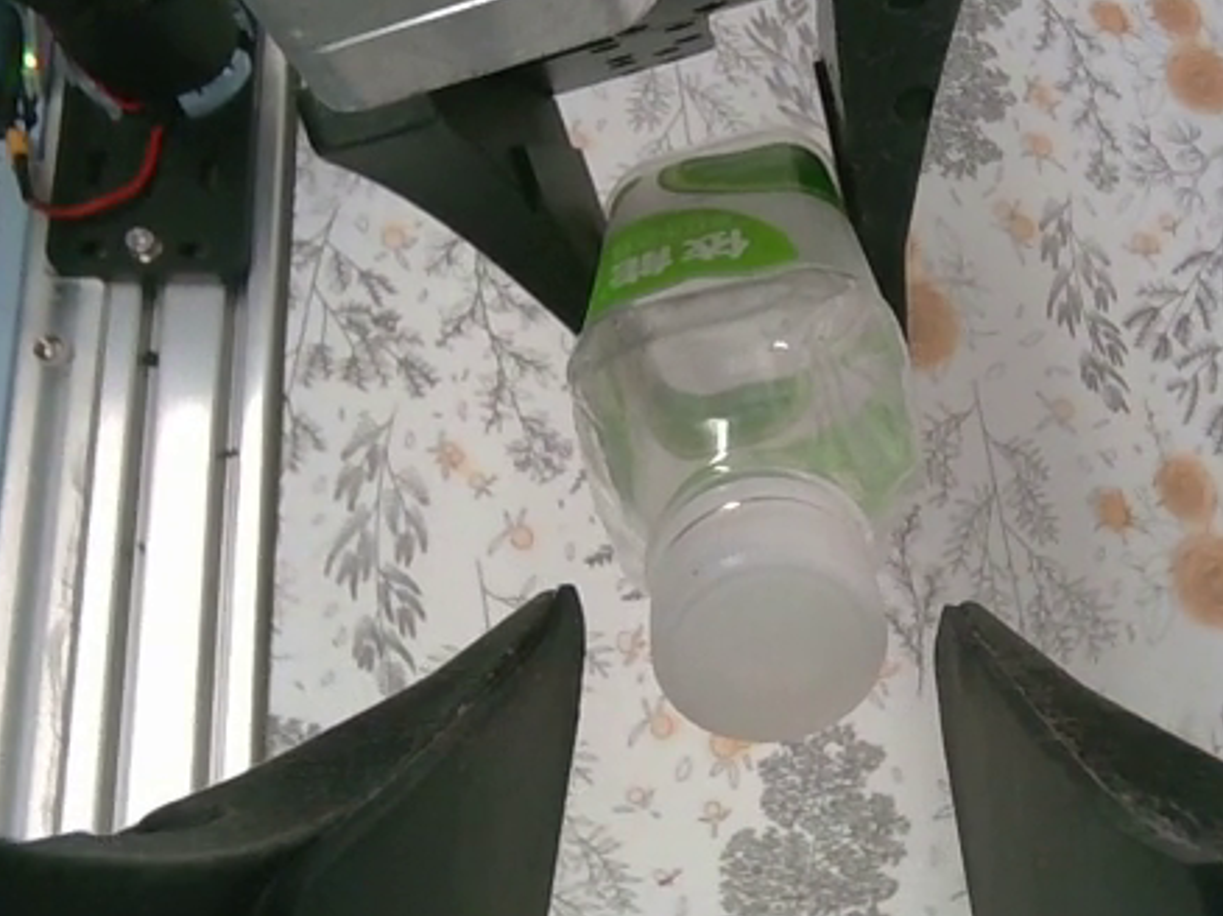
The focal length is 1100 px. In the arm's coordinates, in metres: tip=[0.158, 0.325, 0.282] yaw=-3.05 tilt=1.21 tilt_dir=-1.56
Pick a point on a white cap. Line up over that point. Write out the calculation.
White cap: pixel (760, 571)
Going straight down, the gripper lands at: (757, 625)
Gap right in the image ≈ -0.003 m
Gap up in the image ≈ 0.004 m
Image right, in the arm's axes = (cos(yaw), sin(yaw)) = (cos(-3.05), sin(-3.05)) = (-0.996, -0.091)
Image up, in the arm's axes = (-sin(yaw), cos(yaw)) = (0.091, -0.996)
Move = gap right · image right + gap up · image up = -0.003 · (-0.996, -0.091) + 0.004 · (0.091, -0.996) = (0.003, -0.004) m
Goal = tip + move = (0.158, 0.325) + (0.003, -0.004) = (0.161, 0.321) m
Distance to move = √(0.003² + (-0.004)²) = 0.005 m
Lined up before moving (within 0.02 m)? 0.005 < 0.02, so yes
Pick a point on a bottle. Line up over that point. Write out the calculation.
Bottle: pixel (738, 375)
Going straight down, the gripper lands at: (757, 625)
Gap right in the image ≈ -0.001 m
Gap up in the image ≈ 0.043 m
Image right, in the arm's axes = (cos(yaw), sin(yaw)) = (cos(-3.05), sin(-3.05)) = (-0.996, -0.091)
Image up, in the arm's axes = (-sin(yaw), cos(yaw)) = (0.091, -0.996)
Move = gap right · image right + gap up · image up = -0.001 · (-0.996, -0.091) + 0.043 · (0.091, -0.996) = (0.005, -0.043) m
Goal = tip + move = (0.158, 0.325) + (0.005, -0.043) = (0.163, 0.282) m
Distance to move = √(0.005² + (-0.043)²) = 0.043 m
Lined up before moving (within 0.02 m)? 0.043 ≥ 0.02, so no
